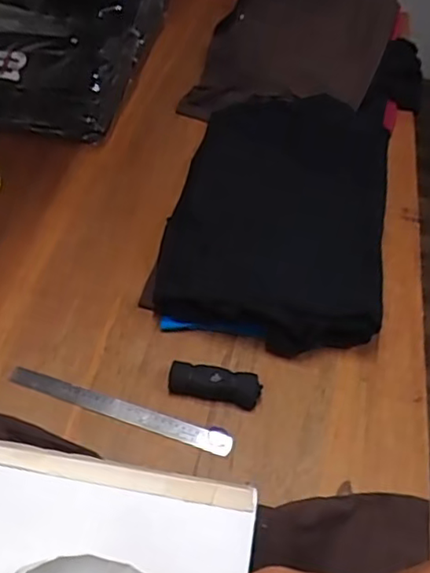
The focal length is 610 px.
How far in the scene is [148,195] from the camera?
109.8 cm

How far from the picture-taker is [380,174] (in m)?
1.238

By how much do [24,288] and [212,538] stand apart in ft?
1.806

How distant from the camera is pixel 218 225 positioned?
0.930 metres

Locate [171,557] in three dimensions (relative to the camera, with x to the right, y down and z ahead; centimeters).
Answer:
(-3.9, 24.5, 52.4)

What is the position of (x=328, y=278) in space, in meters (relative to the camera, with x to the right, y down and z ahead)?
(0.166, -0.010, 0.894)

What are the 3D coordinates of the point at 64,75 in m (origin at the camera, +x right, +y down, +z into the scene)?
(-0.268, -0.370, 1.124)

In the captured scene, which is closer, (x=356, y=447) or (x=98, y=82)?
(x=356, y=447)

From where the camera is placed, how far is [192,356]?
89.8cm

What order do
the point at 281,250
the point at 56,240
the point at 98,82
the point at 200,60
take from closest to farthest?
the point at 281,250, the point at 56,240, the point at 98,82, the point at 200,60

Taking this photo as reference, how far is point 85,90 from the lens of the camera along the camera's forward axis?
1117 mm

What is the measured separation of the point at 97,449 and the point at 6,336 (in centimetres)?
23.4

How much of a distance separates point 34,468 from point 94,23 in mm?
999

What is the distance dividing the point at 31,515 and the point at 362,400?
0.495 m

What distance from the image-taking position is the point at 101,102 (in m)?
1.124

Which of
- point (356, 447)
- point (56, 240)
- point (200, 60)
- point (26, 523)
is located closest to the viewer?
point (26, 523)

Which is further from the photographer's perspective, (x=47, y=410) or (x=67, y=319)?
(x=67, y=319)

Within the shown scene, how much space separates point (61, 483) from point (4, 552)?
0.266ft

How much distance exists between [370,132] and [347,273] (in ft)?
1.510

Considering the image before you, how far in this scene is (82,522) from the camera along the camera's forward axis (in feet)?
1.779

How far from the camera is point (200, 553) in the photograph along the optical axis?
1.748 feet

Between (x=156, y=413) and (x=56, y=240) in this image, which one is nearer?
(x=156, y=413)

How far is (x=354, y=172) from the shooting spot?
48.91 inches
